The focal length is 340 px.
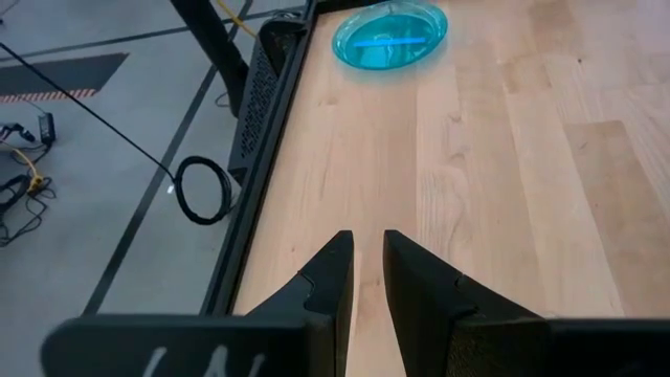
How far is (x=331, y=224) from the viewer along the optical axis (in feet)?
1.080

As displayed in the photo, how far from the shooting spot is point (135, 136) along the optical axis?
209.8cm

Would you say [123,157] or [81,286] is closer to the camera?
[81,286]

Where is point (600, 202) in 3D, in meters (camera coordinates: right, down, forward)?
(0.218, 0.008, 0.278)

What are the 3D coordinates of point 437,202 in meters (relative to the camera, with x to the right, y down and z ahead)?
(0.092, 0.009, 0.315)

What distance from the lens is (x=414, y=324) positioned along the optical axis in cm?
7.8

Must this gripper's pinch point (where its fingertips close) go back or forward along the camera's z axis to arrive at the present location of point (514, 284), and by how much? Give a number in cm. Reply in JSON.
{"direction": "forward", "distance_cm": 15.1}

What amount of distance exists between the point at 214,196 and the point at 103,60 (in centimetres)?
222.5

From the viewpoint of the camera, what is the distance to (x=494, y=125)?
0.349 meters

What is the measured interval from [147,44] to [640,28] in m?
3.280

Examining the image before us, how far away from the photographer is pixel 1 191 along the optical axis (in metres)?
2.026

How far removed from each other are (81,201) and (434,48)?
6.964 ft

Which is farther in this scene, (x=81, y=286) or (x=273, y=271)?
(x=81, y=286)

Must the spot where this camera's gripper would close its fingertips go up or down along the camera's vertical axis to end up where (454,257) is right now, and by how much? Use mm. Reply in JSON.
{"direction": "down", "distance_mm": 35}

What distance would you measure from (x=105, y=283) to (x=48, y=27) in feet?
11.823

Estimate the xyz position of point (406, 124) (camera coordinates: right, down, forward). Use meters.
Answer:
(0.077, -0.076, 0.379)

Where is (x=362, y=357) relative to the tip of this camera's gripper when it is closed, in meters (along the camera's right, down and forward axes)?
(0.009, 0.107, 0.148)

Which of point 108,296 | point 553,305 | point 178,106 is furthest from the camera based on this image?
point 178,106

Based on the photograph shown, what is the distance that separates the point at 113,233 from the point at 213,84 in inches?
43.72

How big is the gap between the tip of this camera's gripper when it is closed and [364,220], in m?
0.215

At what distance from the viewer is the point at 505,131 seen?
341 millimetres

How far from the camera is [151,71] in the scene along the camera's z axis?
99.57 inches

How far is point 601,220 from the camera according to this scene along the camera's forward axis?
0.270 m

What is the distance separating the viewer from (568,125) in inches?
12.87

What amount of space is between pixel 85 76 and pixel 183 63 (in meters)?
0.970

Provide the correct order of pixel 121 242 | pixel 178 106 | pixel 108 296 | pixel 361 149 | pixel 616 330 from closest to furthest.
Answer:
pixel 616 330 < pixel 361 149 < pixel 108 296 < pixel 121 242 < pixel 178 106

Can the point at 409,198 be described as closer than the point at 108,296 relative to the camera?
Yes
